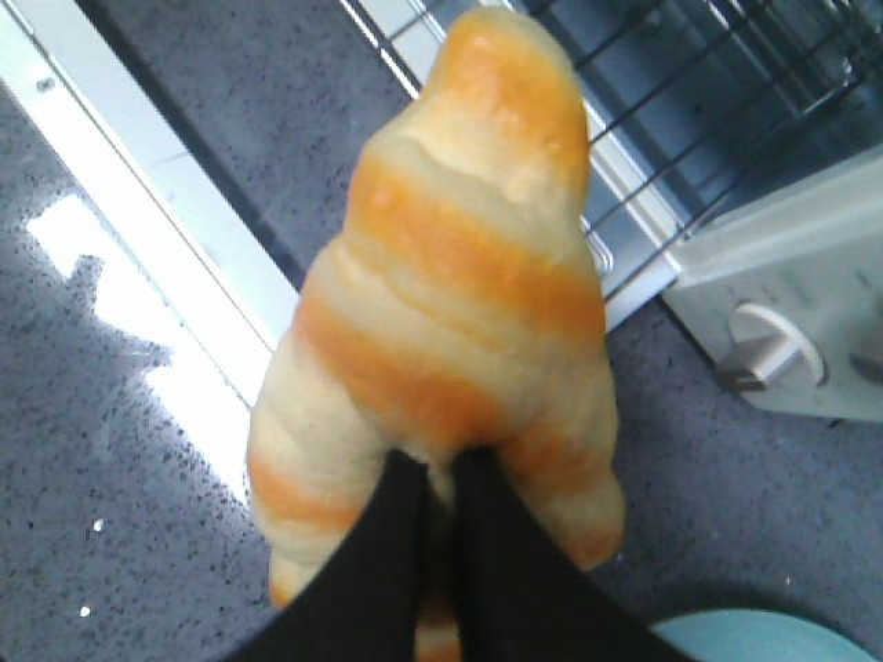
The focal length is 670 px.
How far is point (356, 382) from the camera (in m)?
0.108
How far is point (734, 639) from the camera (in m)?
0.287
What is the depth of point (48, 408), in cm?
27.2
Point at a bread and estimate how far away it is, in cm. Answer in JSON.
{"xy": [446, 334], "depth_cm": 10.6}
